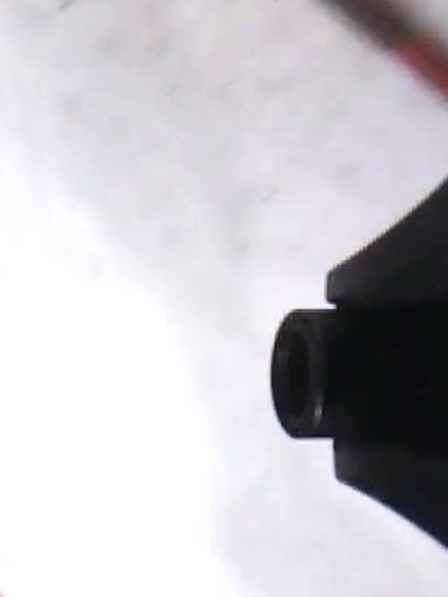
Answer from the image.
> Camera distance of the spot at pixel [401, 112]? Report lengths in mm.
288
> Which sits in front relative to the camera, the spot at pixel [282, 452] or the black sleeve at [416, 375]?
black sleeve at [416, 375]
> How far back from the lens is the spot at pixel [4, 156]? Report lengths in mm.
378
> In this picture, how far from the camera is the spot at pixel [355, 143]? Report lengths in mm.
301
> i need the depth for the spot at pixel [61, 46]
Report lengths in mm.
331
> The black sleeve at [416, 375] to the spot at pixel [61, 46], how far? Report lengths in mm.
267
